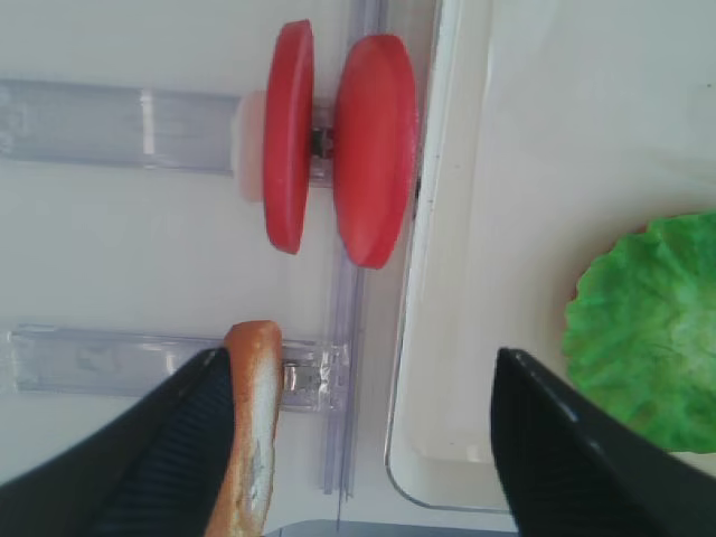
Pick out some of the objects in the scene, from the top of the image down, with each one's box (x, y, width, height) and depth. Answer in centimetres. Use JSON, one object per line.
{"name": "white tray", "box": [387, 0, 329, 510], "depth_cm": 24.3}
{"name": "red tomato slice", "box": [263, 20, 50, 234], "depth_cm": 15.8}
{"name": "red tomato slice", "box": [333, 35, 85, 233], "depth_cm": 16.9}
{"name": "green lettuce", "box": [563, 213, 153, 240], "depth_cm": 24.8}
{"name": "bread slice", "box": [205, 321, 78, 216], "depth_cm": 18.2}

